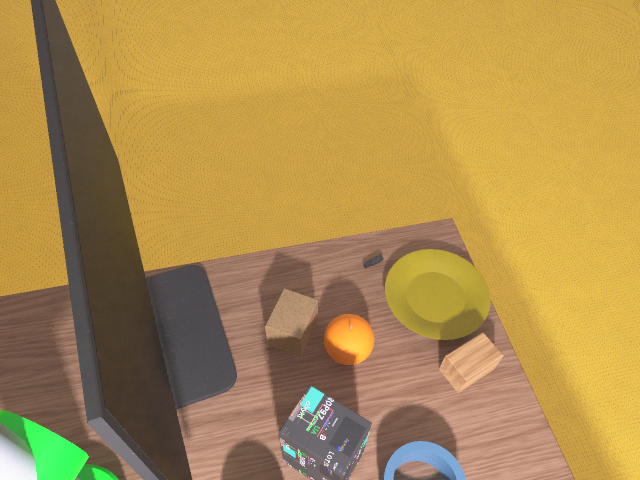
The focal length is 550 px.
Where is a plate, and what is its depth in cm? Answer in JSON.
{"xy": [437, 294], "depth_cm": 85.2}
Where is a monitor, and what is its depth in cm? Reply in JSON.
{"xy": [119, 284], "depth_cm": 48.9}
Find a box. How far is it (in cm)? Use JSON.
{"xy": [323, 437], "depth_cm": 60.2}
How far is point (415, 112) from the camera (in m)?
2.180
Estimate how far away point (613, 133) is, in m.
2.127
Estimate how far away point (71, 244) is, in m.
0.356
